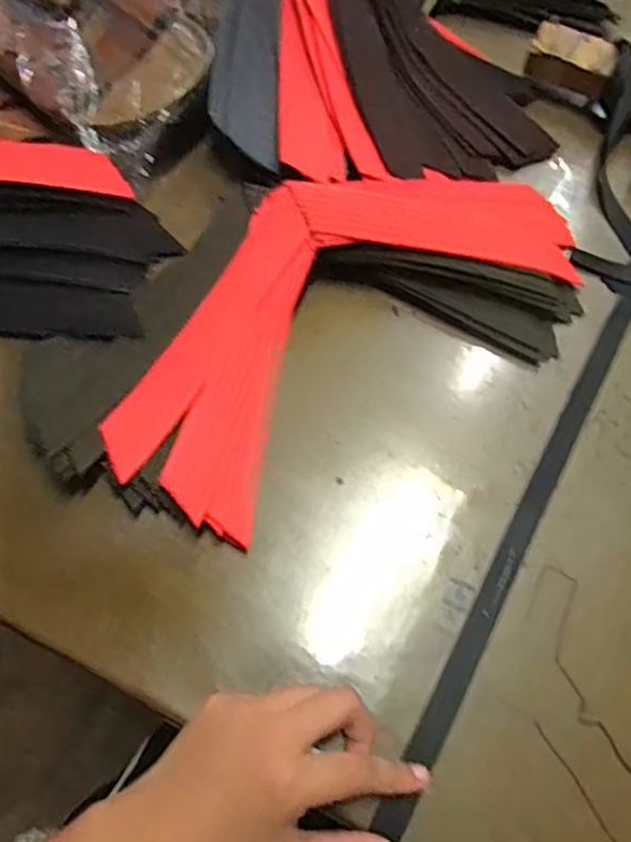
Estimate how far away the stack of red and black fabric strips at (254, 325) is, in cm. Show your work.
Edge pixels: (120, 485), (502, 181)
Real size ≈ 31.4 cm
Apparent size = √((502 − 120)² + (485 − 181)²) = 488 px
Focal length ≈ 620 px
Depth = focal length × real size ÷ apparent size = 620 × 31.4 ÷ 488 = 39.9 cm
